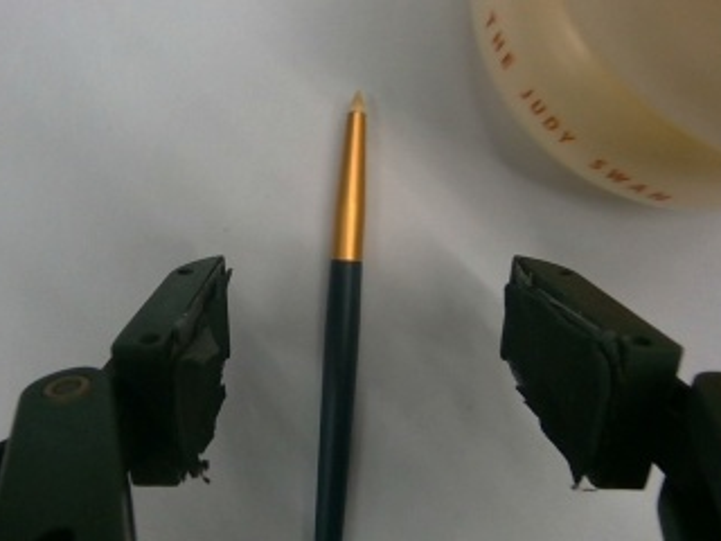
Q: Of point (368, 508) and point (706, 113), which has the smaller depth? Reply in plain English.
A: Point (706, 113) is closer.
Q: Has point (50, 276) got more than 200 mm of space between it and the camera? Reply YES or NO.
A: NO
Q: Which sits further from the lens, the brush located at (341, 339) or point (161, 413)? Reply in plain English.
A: The brush located at (341, 339) is the more distant one.
